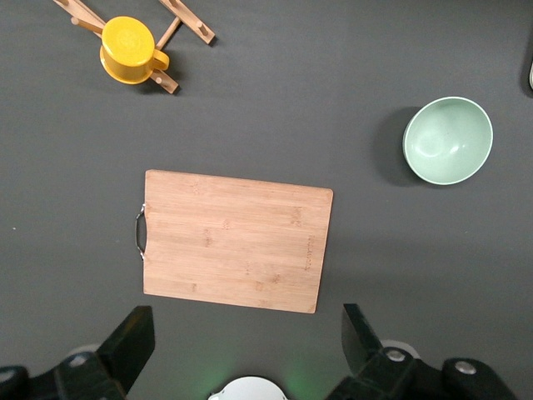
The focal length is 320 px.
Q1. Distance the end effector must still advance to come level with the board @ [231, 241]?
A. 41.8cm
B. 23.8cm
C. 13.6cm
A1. A.

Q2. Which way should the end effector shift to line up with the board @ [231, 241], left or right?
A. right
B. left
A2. B.

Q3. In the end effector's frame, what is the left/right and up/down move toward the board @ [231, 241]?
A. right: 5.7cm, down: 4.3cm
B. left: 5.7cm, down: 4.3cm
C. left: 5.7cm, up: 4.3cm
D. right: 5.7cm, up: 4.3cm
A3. B.

